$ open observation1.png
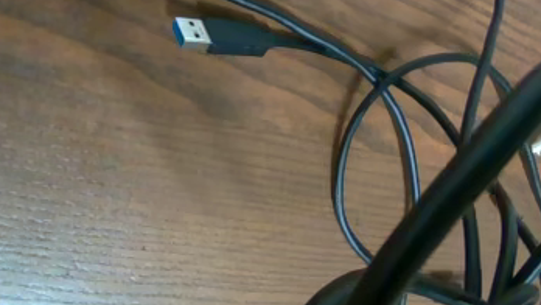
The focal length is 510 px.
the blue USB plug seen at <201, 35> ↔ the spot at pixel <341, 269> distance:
135mm
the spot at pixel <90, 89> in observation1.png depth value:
194mm
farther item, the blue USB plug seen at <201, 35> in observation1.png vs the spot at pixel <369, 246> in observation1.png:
the spot at pixel <369, 246> in observation1.png
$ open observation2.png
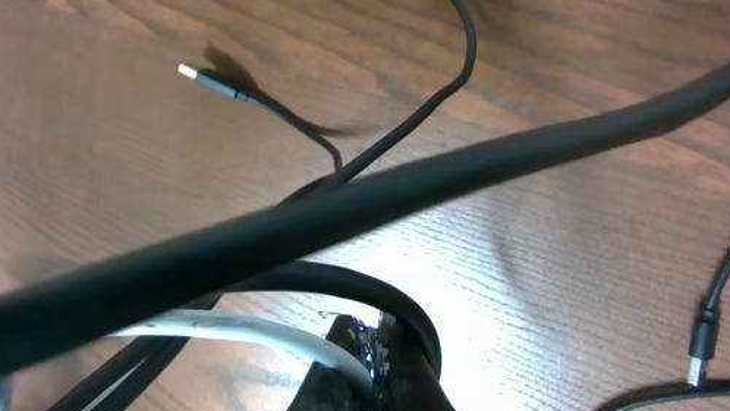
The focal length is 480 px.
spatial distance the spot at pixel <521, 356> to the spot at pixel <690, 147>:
134mm
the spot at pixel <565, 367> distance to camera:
252mm
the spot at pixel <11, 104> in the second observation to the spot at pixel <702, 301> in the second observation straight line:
489mm
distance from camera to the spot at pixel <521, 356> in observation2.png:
259mm
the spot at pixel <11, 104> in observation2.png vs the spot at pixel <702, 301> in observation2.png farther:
the spot at pixel <11, 104> in observation2.png
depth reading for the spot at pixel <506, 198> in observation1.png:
303mm
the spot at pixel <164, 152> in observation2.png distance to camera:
329mm
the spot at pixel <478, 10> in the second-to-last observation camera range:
285mm
